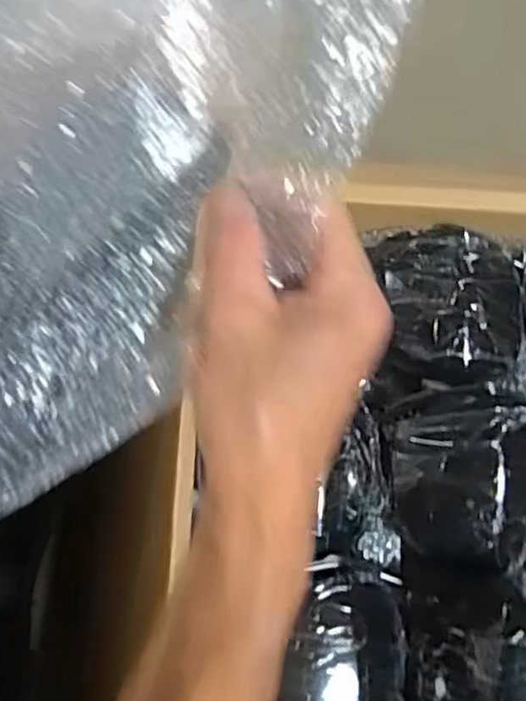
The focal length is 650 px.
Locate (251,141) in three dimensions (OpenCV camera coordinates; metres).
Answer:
(-0.006, -0.094, 0.274)

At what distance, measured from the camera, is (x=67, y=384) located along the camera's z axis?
0.979 ft

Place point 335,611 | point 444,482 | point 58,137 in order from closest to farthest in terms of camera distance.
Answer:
point 58,137
point 335,611
point 444,482

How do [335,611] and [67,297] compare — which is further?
[335,611]

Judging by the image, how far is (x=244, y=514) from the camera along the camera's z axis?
255 millimetres

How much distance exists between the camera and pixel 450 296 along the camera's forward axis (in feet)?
1.704

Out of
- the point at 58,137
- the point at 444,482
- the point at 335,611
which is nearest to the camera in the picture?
the point at 58,137

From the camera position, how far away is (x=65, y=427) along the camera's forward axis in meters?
0.304

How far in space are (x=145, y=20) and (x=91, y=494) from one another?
38.4cm

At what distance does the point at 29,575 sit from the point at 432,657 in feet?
0.917

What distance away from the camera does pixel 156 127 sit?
286 mm

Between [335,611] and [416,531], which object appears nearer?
[335,611]

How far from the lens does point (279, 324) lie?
0.837 feet

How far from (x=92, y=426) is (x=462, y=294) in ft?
1.060

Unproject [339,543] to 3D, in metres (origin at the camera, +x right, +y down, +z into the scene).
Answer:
(0.046, 0.117, 0.467)

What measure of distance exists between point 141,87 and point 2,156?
0.076 metres

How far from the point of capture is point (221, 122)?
0.914ft

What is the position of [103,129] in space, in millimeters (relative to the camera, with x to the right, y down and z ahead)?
(-77, -106, 287)

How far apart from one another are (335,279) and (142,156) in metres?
0.110

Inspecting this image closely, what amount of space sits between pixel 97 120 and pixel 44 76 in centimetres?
3.4

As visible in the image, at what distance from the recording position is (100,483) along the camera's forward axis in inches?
21.36

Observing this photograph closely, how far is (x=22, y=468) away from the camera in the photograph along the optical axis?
12.27 inches

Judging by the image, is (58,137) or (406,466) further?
(406,466)
